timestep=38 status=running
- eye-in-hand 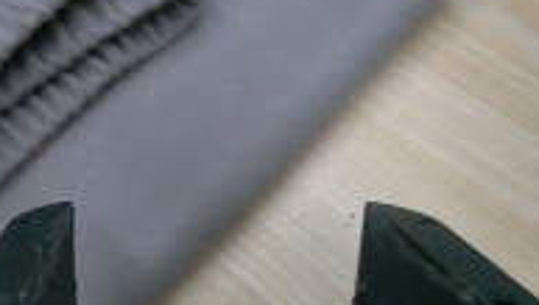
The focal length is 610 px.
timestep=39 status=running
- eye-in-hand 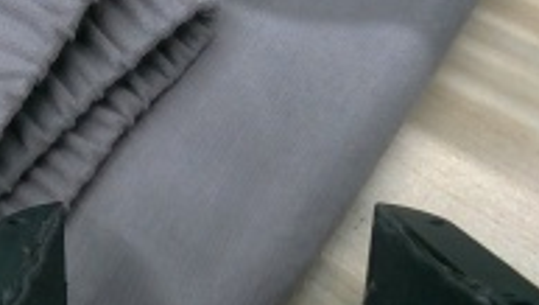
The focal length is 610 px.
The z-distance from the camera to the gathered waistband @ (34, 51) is 10.3 centimeters.
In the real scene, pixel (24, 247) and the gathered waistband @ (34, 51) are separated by 4.4 centimeters, point to point.
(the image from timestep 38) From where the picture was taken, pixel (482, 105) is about 15.4 centimeters away.
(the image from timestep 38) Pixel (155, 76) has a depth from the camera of 15.9 centimeters.
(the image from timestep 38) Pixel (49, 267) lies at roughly 7.4 centimeters from the camera.
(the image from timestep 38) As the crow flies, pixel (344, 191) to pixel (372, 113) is 2.2 centimeters.
